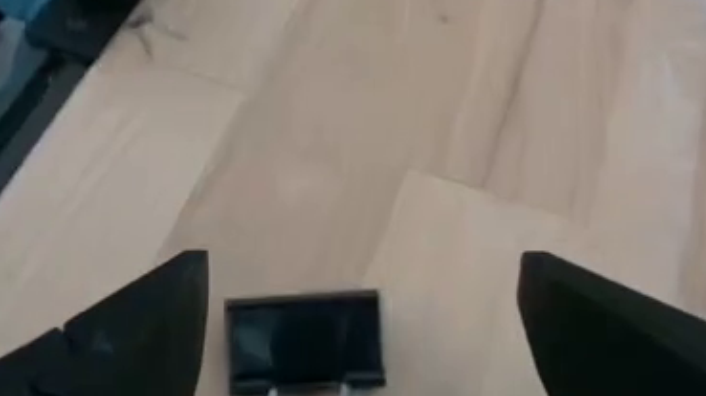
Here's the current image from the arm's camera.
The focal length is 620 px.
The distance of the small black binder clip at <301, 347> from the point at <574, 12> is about 13.2 cm.
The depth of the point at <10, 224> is 15.0 cm.
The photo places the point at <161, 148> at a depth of 16.3 cm.
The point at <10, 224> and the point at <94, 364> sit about 10.5 cm from each other.
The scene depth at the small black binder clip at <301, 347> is 13.9 cm.
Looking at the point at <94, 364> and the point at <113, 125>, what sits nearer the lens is the point at <94, 364>.
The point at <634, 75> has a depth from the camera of 18.3 cm.
